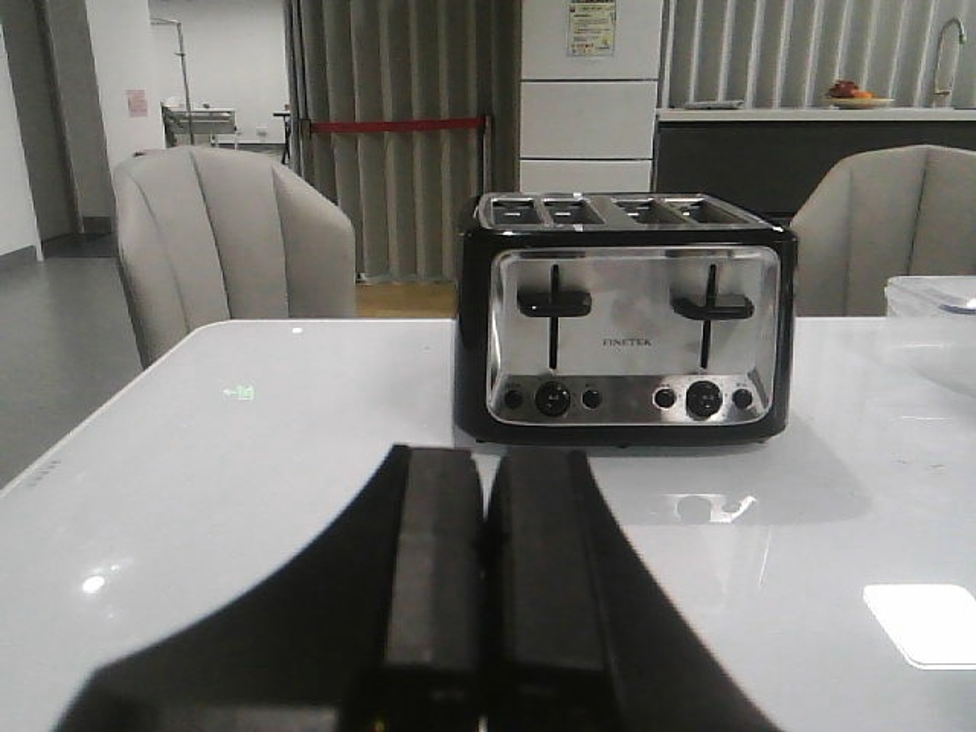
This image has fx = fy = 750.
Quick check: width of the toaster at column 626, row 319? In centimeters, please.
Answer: About 25.4 cm.
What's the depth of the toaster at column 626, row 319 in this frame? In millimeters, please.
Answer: About 561 mm.
